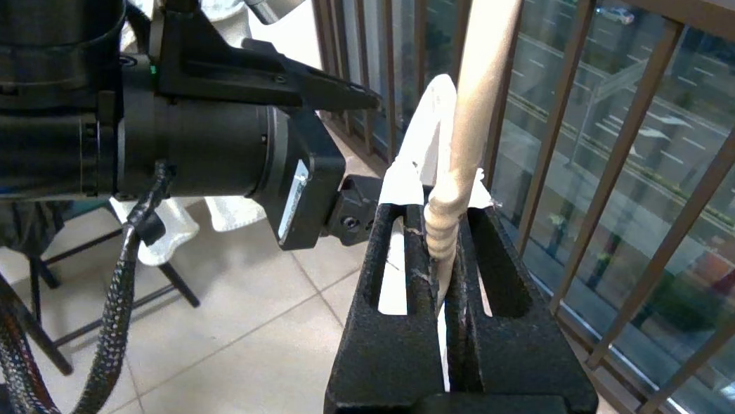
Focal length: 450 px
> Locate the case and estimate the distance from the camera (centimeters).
I can't find the case in this picture.
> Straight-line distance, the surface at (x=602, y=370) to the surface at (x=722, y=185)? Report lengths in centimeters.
Close to 48.9 cm.
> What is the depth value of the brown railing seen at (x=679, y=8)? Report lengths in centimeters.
Roughly 49.2 cm.
